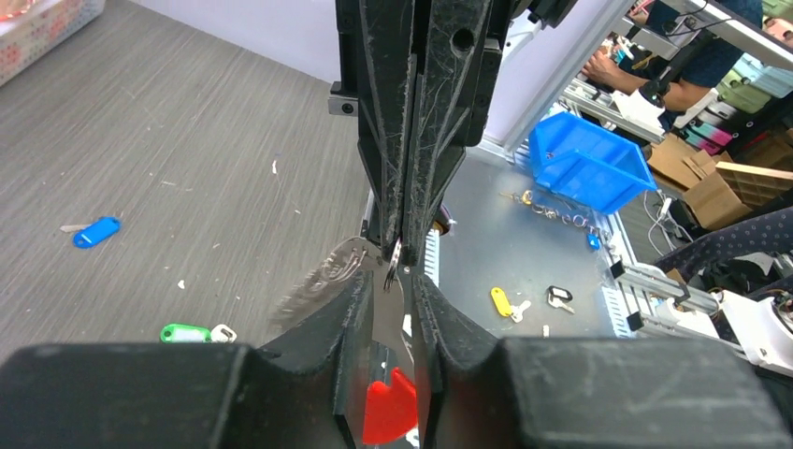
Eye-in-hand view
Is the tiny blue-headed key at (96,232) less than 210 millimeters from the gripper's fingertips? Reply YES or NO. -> NO
